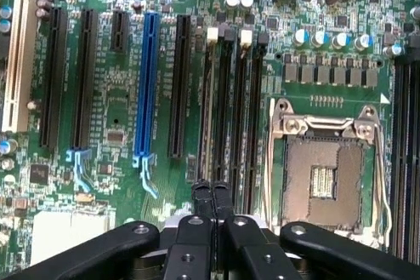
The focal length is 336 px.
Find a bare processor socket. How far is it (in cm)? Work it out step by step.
Location: (327, 179)
Endpoints: (285, 180), (359, 184)
Apparent size = sqrt((359 - 285)^2 + (184 - 180)^2) = 74 px
Actual size: about 4.8 cm
Depth = focal length * actual size / apparent size = 336 * 4.8 / 74 = 21.8 cm
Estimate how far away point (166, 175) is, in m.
0.215
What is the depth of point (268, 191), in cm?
21.1
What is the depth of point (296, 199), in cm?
21.2
